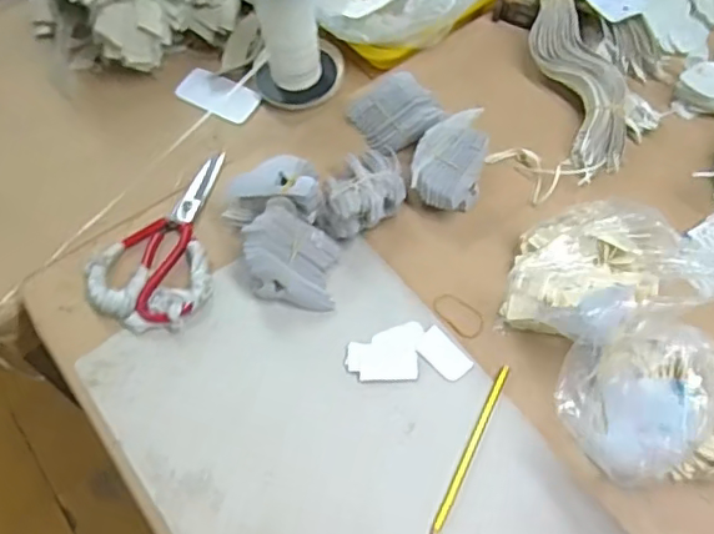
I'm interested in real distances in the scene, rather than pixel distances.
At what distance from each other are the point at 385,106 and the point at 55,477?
1017mm

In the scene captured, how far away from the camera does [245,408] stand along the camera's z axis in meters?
0.638

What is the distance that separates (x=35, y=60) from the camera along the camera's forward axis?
892mm

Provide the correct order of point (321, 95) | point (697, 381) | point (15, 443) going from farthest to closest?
point (15, 443)
point (321, 95)
point (697, 381)

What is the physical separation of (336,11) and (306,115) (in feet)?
0.411

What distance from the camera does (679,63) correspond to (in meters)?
0.802

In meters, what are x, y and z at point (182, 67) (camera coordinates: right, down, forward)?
(-0.222, -0.254, 0.893)

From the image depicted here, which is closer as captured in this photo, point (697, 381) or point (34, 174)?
point (697, 381)

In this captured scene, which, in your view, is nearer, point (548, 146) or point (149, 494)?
point (149, 494)

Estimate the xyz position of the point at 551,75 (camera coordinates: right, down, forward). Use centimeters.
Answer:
(21.8, -21.6, 78.9)

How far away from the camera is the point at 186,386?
64.8 cm

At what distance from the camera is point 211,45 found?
2.875 ft

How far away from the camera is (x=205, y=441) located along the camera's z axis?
0.624 metres

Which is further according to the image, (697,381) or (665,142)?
(665,142)

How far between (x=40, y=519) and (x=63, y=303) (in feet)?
2.684

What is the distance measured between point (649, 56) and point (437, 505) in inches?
21.82

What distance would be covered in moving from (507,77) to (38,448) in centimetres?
112.5

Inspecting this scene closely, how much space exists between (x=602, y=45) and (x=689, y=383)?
0.460 m

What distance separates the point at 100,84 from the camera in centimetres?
87.8

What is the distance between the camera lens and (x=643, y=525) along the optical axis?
0.579 m

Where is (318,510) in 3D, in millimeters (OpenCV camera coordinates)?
(-32, 206, 592)

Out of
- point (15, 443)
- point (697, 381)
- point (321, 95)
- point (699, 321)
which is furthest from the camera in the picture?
point (15, 443)

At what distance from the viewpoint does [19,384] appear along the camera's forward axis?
1.404 meters
